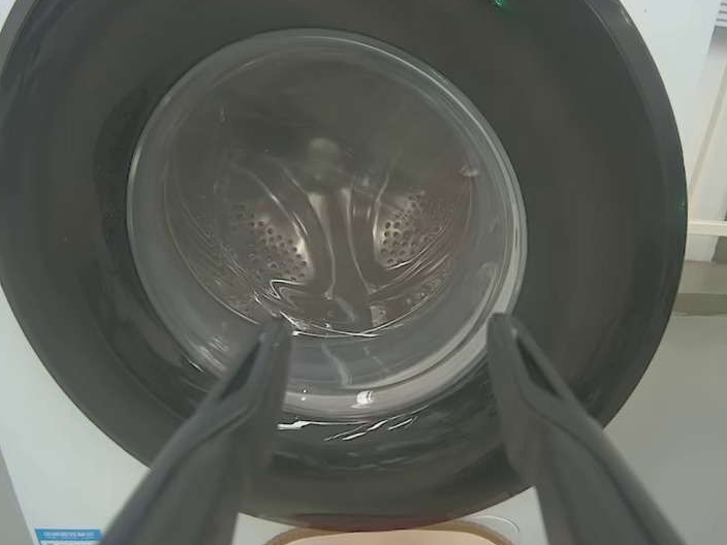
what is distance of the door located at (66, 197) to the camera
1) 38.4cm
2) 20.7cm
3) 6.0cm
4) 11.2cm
1) 38.4cm
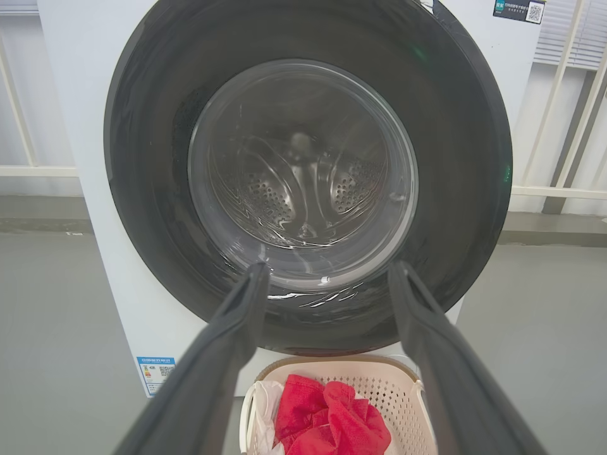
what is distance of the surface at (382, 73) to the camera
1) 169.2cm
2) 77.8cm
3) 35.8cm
3) 35.8cm
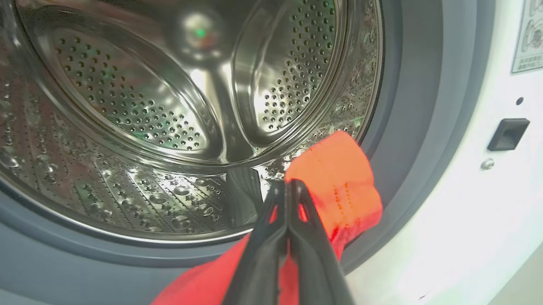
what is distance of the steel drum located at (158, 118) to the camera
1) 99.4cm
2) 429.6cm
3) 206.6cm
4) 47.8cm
4) 47.8cm
